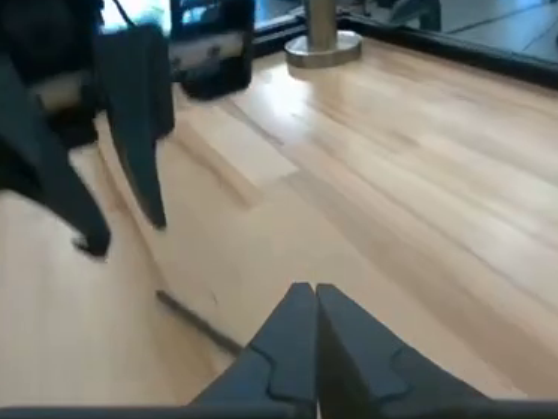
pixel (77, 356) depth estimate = 0.259 m.
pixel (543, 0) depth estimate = 3.633 m.
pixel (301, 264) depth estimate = 0.298 m.
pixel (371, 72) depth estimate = 0.557 m.
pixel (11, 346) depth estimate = 0.272 m.
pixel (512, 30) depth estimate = 3.172 m.
